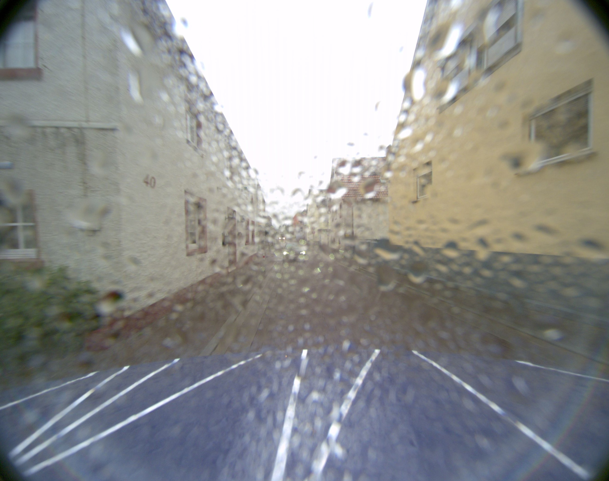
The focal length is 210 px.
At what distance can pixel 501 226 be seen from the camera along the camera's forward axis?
472 centimetres

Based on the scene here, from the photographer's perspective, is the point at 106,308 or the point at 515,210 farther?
the point at 515,210

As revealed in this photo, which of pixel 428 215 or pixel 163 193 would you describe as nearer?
pixel 163 193

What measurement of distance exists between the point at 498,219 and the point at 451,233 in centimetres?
139

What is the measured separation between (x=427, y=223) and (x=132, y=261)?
7816 millimetres

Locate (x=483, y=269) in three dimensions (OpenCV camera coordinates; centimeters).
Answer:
(435, 66, 522)

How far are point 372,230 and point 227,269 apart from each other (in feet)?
44.5

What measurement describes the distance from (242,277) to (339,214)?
1377cm

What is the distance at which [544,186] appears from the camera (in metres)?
3.90

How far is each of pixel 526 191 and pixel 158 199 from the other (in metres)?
7.24

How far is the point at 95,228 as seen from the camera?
311cm

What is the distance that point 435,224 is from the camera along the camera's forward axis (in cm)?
675

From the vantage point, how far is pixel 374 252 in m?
11.6

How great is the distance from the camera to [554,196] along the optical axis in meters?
3.80

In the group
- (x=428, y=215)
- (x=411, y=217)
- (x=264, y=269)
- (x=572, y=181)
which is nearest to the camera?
(x=572, y=181)

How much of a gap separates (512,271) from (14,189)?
8686 millimetres

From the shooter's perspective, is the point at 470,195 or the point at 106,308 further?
the point at 470,195

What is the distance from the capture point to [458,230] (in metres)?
5.90

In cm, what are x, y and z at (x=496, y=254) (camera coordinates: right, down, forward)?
(436, 27, 488)

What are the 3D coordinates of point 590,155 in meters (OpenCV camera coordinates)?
(4.49, -1.37, 3.37)

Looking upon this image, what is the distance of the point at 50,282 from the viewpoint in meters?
3.08

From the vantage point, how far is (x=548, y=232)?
3875 millimetres

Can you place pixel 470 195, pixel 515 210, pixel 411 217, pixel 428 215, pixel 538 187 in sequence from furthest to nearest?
pixel 411 217 → pixel 428 215 → pixel 470 195 → pixel 515 210 → pixel 538 187
